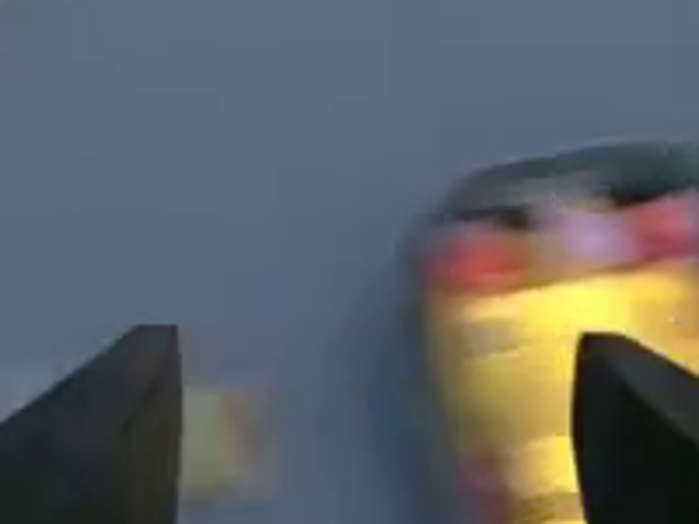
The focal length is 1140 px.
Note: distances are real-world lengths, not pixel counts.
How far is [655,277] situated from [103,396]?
258mm

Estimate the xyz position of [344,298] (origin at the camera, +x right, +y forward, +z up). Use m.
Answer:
(-0.002, 0.348, -0.011)

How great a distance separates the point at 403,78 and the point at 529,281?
0.10 meters

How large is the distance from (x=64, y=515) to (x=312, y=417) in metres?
0.27

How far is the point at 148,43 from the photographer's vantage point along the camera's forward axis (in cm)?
36.8

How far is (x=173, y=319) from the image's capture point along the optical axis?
13.17 inches

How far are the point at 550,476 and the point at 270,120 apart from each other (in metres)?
0.15

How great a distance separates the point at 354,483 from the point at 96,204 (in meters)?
0.11

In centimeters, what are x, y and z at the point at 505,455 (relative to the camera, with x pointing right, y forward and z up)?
(3.9, 29.3, -4.8)

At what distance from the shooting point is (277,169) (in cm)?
36.0

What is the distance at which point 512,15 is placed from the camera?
40.2 cm

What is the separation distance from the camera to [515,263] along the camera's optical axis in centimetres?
30.9

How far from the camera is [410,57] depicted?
1.266ft

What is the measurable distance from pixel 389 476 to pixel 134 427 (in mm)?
255

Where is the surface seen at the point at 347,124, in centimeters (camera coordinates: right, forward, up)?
(-0.1, 37.2, 4.6)

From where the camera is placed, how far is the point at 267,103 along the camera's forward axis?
368 mm

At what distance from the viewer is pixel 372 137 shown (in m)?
0.37

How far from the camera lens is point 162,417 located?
9.0 centimetres
